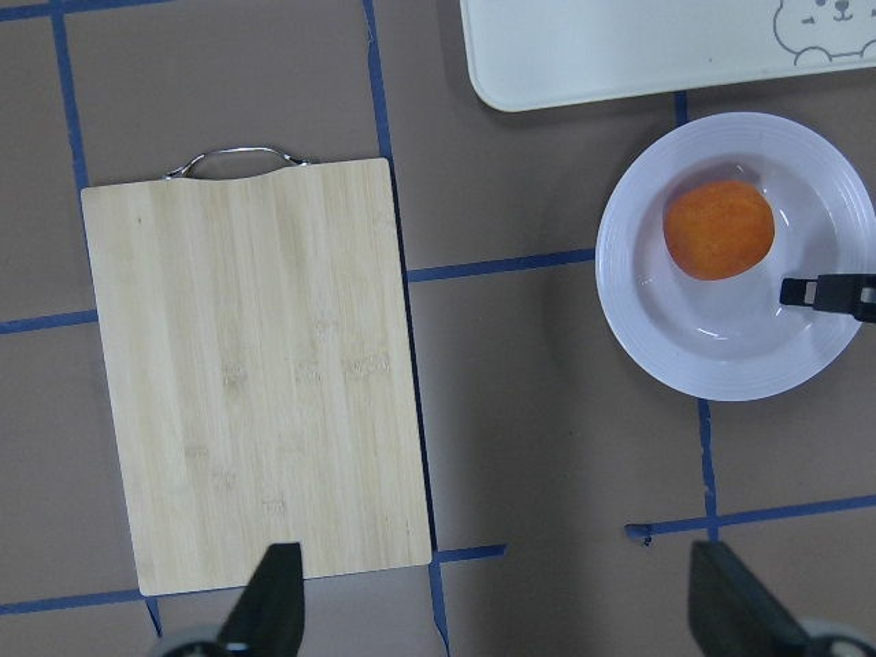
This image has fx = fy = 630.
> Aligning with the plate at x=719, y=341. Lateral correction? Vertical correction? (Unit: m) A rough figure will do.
right by 0.21 m / up by 0.01 m
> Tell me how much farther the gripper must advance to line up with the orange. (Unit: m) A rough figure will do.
about 0.31 m
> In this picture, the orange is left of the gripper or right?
right
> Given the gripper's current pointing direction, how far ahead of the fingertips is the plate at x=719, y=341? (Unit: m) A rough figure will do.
about 0.36 m
